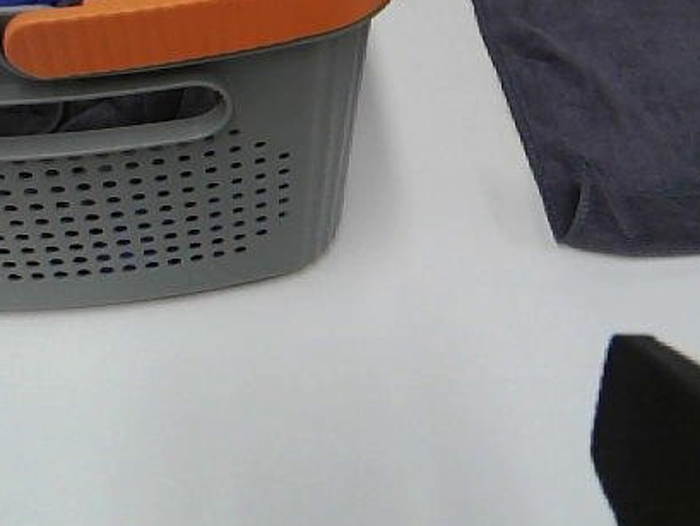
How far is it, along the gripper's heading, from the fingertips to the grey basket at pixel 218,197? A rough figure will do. about 22 centimeters
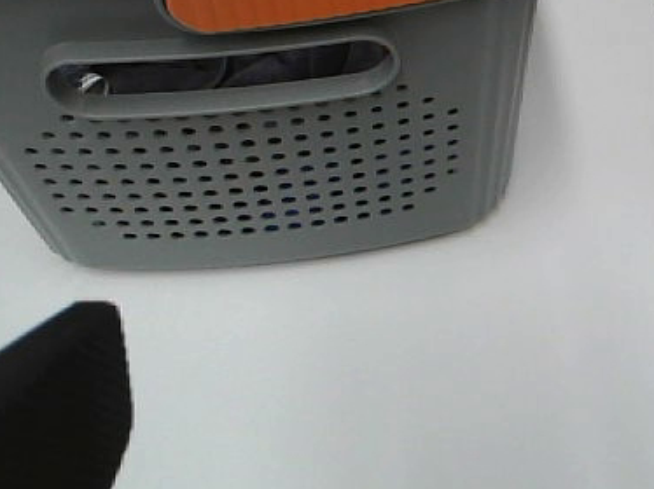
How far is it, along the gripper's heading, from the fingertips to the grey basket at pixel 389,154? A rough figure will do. about 22 centimeters
